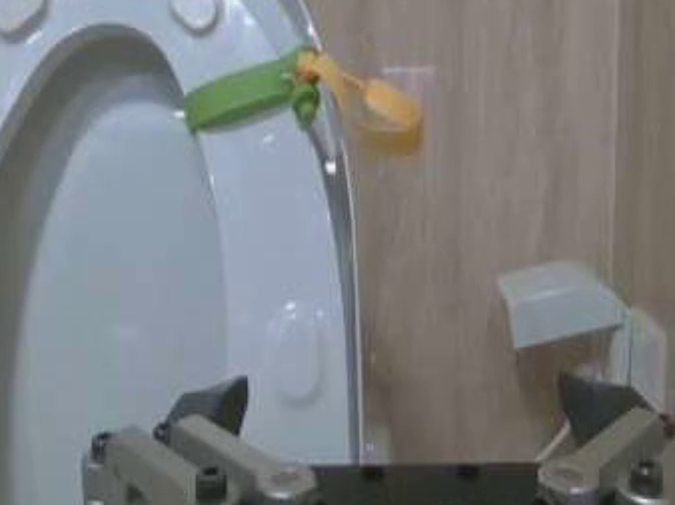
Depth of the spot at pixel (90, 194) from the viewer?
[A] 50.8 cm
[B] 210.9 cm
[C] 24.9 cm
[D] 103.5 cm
[A]

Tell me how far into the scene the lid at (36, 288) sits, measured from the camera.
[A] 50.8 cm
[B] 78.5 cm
[A]

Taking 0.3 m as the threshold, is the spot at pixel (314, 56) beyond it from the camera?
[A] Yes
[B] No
[A]

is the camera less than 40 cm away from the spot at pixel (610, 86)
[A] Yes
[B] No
[B]

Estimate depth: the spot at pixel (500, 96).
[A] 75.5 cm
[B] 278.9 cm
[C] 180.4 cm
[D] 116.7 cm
[A]

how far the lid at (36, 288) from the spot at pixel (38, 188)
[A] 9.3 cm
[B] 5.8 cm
[B]

